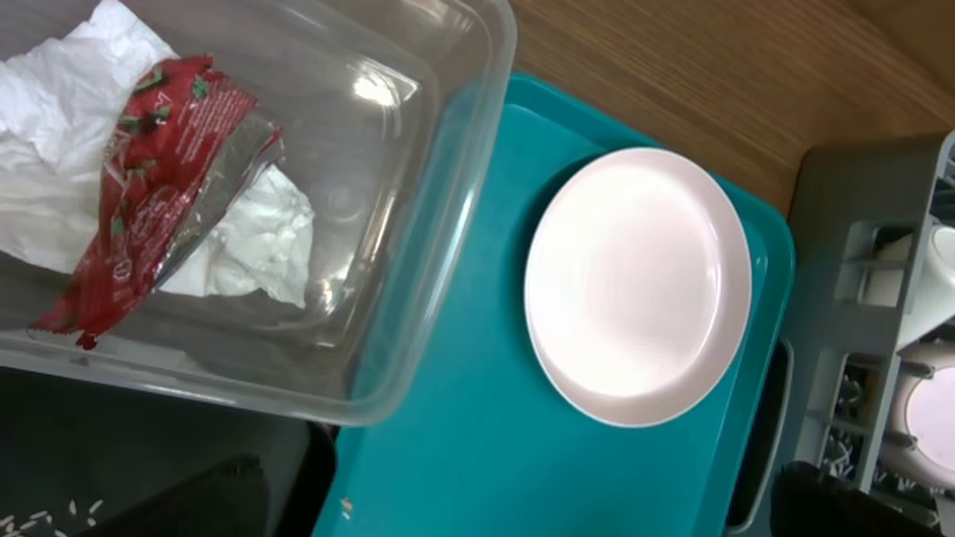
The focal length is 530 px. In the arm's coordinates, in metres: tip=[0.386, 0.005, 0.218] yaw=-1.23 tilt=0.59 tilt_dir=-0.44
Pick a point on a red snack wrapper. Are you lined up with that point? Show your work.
Red snack wrapper: pixel (155, 181)
Going straight down, the gripper lands at: (384, 361)
Offset right in the picture ≈ -0.081 m
Offset up in the picture ≈ 0.070 m
Picture right, in the arm's axes = (cos(yaw), sin(yaw)) = (cos(-1.23), sin(-1.23)) = (0.334, -0.942)
Picture up, in the arm's axes = (-sin(yaw), cos(yaw)) = (0.942, 0.334)
Move = offset right × picture right + offset up × picture up = -0.081 × (0.334, -0.942) + 0.070 × (0.942, 0.334) = (0.039, 0.100) m
Goal = tip + move = (0.386, 0.005) + (0.039, 0.100) = (0.425, 0.105) m
Distance to move = √(0.039² + 0.100²) = 0.107 m
Lined up (within 0.02 m)? 0.107 ≥ 0.02, so no
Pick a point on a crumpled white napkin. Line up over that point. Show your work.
Crumpled white napkin: pixel (262, 244)
Going straight down, the gripper lands at: (384, 361)
Offset right in the picture ≈ -0.045 m
Offset up in the picture ≈ 0.048 m
Picture right, in the arm's axes = (cos(yaw), sin(yaw)) = (cos(-1.23), sin(-1.23)) = (0.334, -0.942)
Picture up, in the arm's axes = (-sin(yaw), cos(yaw)) = (0.942, 0.334)
Move = offset right × picture right + offset up × picture up = -0.045 × (0.334, -0.942) + 0.048 × (0.942, 0.334) = (0.030, 0.058) m
Goal = tip + move = (0.386, 0.005) + (0.030, 0.058) = (0.416, 0.063) m
Distance to move = √(0.030² + 0.058²) = 0.065 m
Already lined up (within 0.02 m)? 0.065 ≥ 0.02, so no
